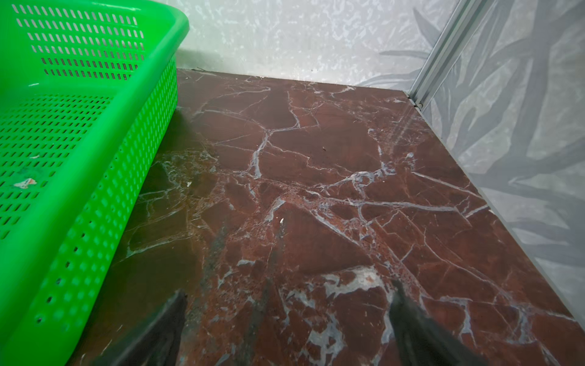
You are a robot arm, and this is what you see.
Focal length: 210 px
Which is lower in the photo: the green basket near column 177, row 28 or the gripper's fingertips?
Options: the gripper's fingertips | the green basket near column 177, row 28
the gripper's fingertips
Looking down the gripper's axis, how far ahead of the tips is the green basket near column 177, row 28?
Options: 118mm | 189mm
189mm
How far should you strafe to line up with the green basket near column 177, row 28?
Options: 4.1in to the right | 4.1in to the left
4.1in to the left
